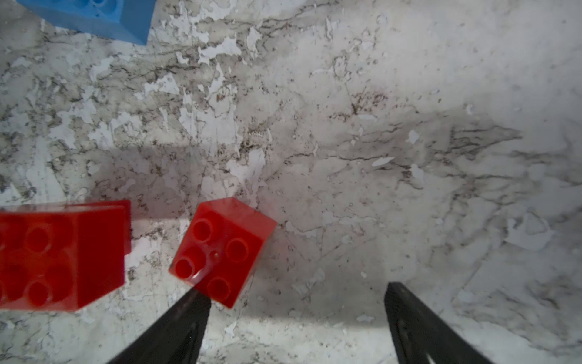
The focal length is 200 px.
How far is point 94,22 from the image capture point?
115mm

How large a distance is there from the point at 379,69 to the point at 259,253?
11.6 cm

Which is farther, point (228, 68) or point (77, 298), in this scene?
point (228, 68)

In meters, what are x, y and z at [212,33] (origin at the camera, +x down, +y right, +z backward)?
(-0.085, -0.049, -0.126)

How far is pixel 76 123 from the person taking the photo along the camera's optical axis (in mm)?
130

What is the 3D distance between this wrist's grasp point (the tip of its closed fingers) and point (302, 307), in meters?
0.03

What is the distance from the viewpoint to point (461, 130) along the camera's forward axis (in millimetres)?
117

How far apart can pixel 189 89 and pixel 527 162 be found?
0.661 ft

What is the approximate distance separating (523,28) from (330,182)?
0.14 metres

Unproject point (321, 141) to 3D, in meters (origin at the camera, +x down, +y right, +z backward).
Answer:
(-0.022, 0.017, -0.122)

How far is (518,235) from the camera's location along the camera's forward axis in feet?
0.38

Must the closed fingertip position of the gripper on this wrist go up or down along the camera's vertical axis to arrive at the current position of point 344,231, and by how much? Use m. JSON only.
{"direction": "up", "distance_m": 0.023}

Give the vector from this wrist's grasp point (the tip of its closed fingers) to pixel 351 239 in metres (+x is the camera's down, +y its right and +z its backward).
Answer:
(-0.019, 0.034, -0.025)

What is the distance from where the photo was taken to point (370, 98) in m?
0.12

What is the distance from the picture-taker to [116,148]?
0.13 m

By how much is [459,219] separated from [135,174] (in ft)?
0.64

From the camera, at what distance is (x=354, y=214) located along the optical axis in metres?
0.12

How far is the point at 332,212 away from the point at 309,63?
8.4 centimetres

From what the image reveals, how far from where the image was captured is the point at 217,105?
0.12 metres

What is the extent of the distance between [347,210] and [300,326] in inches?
2.74

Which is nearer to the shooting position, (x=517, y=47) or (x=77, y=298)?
(x=77, y=298)

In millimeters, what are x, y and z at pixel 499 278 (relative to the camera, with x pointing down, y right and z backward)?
(51, 117, -115)

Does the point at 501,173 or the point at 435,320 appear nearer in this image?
the point at 435,320

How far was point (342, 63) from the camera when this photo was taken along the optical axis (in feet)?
0.40

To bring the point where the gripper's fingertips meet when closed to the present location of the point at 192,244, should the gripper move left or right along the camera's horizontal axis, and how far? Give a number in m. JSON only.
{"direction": "left", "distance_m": 0.042}
